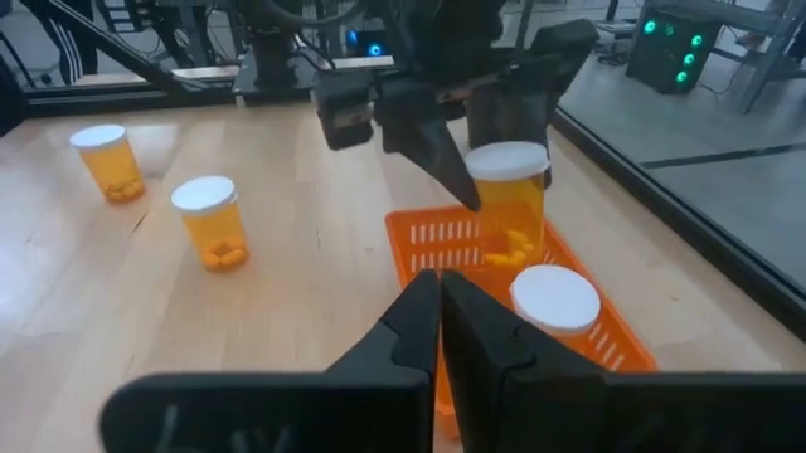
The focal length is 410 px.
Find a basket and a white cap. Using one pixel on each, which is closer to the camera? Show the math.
Basket: pixel (435, 239), depth ≈ 30.8 cm
White cap: pixel (508, 161), depth ≈ 23.4 cm
Comparison: 23.4 < 30.8
Closer to the camera: white cap
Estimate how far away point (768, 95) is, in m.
2.942
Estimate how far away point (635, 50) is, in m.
3.133
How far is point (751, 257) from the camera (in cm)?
31.1
